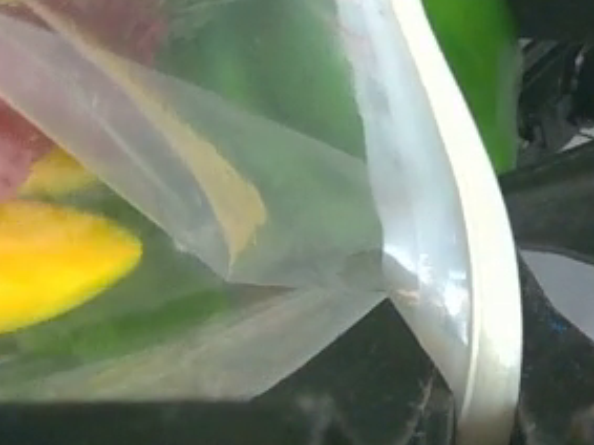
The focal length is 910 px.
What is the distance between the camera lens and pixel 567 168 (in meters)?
0.183

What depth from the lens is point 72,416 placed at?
3.7 cm

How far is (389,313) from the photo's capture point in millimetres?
103

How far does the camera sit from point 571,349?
3.49 inches

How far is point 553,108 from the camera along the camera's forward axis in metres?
0.581

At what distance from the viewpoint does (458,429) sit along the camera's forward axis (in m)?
0.081

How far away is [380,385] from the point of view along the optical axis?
8.3 cm

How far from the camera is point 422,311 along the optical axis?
10.0 centimetres

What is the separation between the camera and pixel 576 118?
0.586 metres
